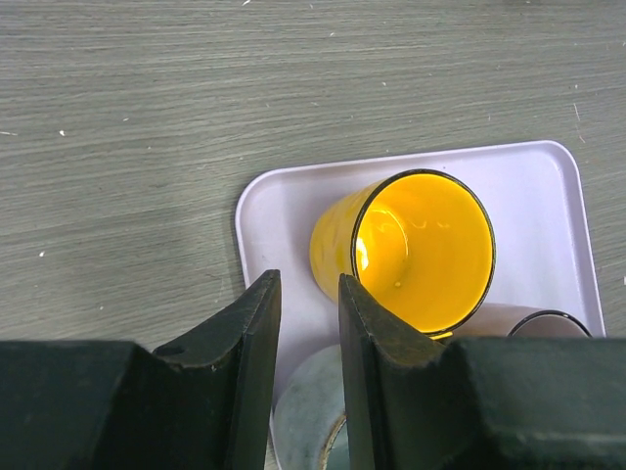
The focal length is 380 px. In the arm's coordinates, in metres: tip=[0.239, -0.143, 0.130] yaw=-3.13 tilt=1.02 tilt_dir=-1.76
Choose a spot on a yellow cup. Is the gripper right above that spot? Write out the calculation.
Yellow cup: pixel (412, 235)
Spot straight below the gripper: (254, 277)
Error right in the image: about 0.108 m
Error up in the image: about 0.032 m
Image right, in the arm's axes = (cos(yaw), sin(yaw)) = (cos(-3.13), sin(-3.13)) = (-1.000, -0.012)
Image up, in the arm's axes = (-sin(yaw), cos(yaw)) = (0.012, -1.000)
Move = error right * image right + error up * image up = 0.108 * (-1.000, -0.012) + 0.032 * (0.012, -1.000) = (-0.108, -0.033) m
Goal = tip + move = (0.239, -0.143) + (-0.108, -0.033) = (0.131, -0.176) m
Length of the move = sqrt((-0.108)^2 + (-0.033)^2) = 0.113 m
Lined up (within 0.02 m)? 0.113 >= 0.02, so no
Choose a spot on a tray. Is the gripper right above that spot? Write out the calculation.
Tray: pixel (526, 183)
Spot straight below the gripper: (254, 277)
Error right in the image: about 0.236 m
Error up in the image: about 0.085 m
Image right, in the arm's axes = (cos(yaw), sin(yaw)) = (cos(-3.13), sin(-3.13)) = (-1.000, -0.012)
Image up, in the arm's axes = (-sin(yaw), cos(yaw)) = (0.012, -1.000)
Move = error right * image right + error up * image up = 0.236 * (-1.000, -0.012) + 0.085 * (0.012, -1.000) = (-0.235, -0.088) m
Goal = tip + move = (0.239, -0.143) + (-0.235, -0.088) = (0.004, -0.231) m
Length of the move = sqrt((-0.235)^2 + (-0.088)^2) = 0.251 m
Lined up (within 0.02 m)? 0.251 >= 0.02, so no
